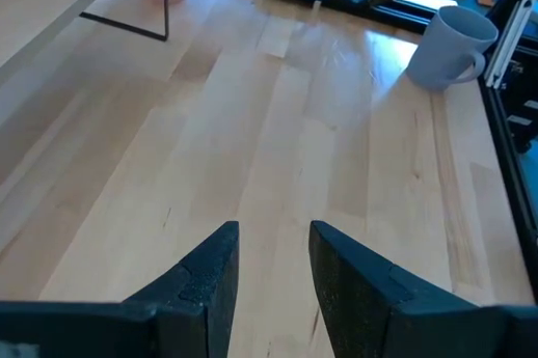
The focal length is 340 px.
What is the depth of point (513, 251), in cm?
38.8
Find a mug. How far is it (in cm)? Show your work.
Position in the image: (457, 20)
Opposite edges: (434, 89), (474, 11)
Span in pixels = √((474 - 434)² + (89 - 11)²) = 88 px
True span ≈ 12.6 cm
Depth = focal length · true span / span in pixels = 340 · 12.6 / 88 = 48.7 cm
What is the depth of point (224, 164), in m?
0.393
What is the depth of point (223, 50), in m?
0.512
